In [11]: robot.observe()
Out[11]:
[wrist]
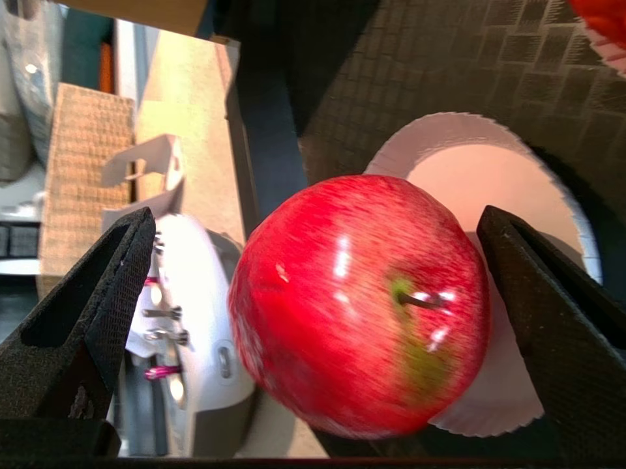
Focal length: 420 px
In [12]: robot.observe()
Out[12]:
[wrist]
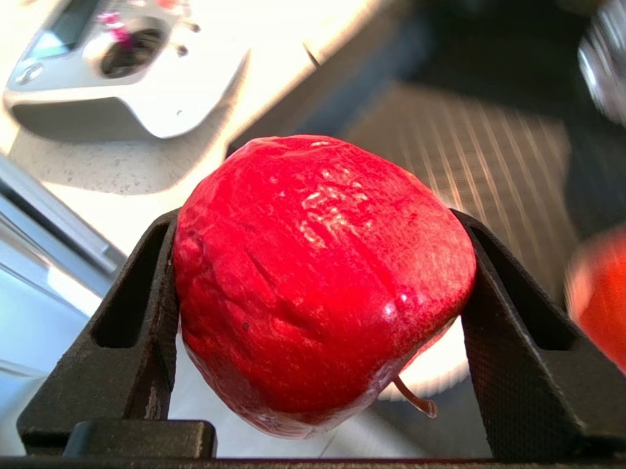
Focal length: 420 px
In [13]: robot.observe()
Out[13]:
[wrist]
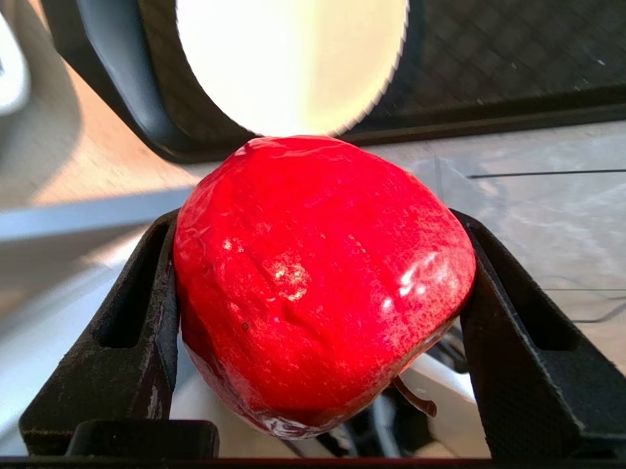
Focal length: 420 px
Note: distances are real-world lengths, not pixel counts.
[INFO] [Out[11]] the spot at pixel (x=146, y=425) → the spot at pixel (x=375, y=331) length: 54cm
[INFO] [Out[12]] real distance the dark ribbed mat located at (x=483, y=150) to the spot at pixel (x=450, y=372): 13cm
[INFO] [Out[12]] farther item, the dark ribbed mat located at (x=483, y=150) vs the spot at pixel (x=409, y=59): the spot at pixel (x=409, y=59)
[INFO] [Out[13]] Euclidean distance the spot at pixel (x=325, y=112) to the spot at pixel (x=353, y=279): 13cm
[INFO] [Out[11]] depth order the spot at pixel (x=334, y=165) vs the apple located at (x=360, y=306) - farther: the spot at pixel (x=334, y=165)
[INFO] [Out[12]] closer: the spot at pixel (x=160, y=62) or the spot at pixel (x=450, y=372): the spot at pixel (x=450, y=372)
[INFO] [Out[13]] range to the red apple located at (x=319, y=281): 8cm
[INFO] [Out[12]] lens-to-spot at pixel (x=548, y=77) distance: 28cm
